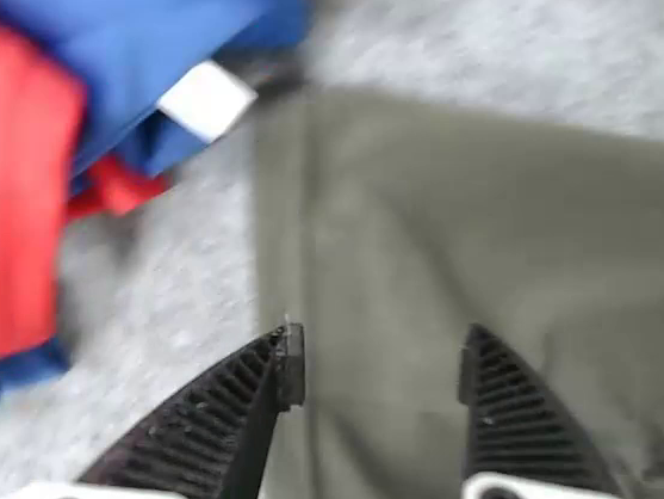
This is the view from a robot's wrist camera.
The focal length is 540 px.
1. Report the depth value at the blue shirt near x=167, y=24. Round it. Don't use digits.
Twelve centimetres.
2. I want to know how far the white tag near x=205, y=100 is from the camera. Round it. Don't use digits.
Thirteen centimetres.
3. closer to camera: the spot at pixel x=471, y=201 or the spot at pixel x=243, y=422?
The spot at pixel x=243, y=422.
